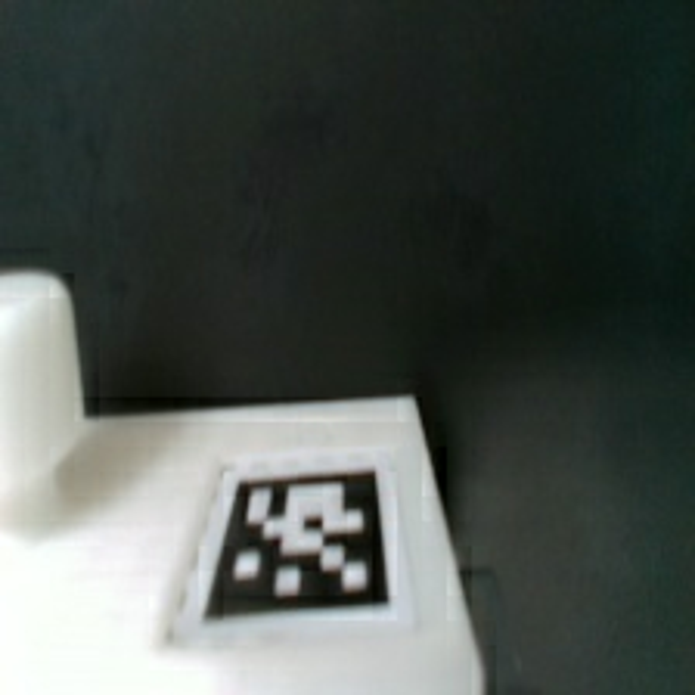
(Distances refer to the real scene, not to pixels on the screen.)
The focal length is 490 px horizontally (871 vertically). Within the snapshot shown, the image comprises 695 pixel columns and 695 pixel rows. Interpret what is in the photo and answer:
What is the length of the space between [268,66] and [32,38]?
0.037 meters

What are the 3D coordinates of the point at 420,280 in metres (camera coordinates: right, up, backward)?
(0.012, 0.006, -0.087)

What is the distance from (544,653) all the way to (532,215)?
5.2 cm

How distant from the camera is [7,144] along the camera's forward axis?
0.080 metres

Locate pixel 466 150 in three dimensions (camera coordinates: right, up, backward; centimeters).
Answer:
(1.9, 1.8, -8.3)

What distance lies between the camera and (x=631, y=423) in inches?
3.68

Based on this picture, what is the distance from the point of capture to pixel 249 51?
0.259 feet

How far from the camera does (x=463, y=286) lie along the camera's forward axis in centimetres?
8.8

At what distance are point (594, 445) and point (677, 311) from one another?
20 millimetres

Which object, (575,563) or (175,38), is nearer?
(175,38)

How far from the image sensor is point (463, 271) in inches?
3.43

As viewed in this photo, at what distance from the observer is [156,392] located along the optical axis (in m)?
0.089

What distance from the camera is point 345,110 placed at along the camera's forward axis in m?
0.081

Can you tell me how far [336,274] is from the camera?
8.6 centimetres

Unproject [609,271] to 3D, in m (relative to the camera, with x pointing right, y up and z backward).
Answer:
(0.046, 0.007, -0.088)

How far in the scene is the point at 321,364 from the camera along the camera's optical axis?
89 millimetres

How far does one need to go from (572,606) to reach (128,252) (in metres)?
0.093

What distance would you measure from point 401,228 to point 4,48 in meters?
0.066
